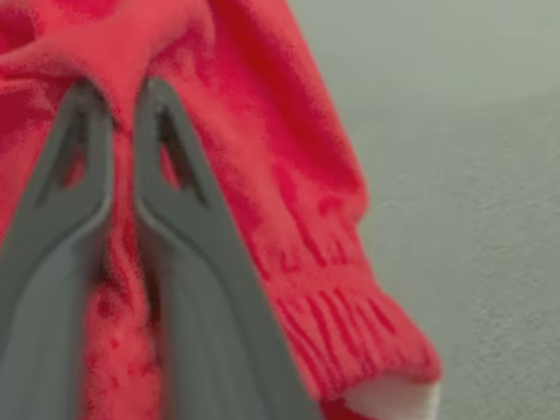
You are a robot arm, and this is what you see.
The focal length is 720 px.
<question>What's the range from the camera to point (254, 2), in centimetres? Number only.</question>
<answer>12.0</answer>
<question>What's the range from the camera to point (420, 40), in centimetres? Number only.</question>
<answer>99.1</answer>
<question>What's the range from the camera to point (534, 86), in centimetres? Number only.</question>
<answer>123.6</answer>
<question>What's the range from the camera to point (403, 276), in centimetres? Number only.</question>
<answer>45.1</answer>
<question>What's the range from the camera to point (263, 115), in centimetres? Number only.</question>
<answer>12.4</answer>
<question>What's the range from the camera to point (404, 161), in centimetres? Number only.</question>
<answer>54.8</answer>
